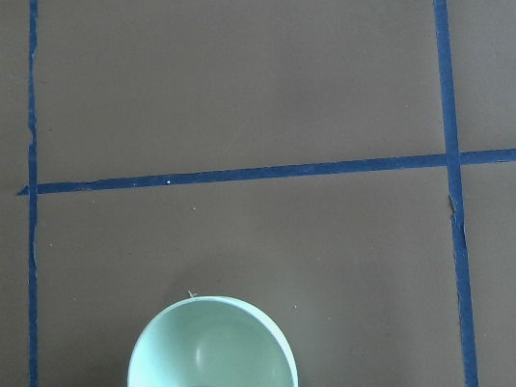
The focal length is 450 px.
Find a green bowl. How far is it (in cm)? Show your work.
Position in the image: (204, 341)
Endpoints: (137, 341), (286, 341)
Size in the image = 286 - 137 = 149 px
True size ≈ 11.8 cm
Depth = focal length × true size / size in the image = 450 × 11.8 / 149 = 35.6 cm
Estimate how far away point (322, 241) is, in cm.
38.0
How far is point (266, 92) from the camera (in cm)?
39.9
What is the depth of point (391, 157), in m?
0.37
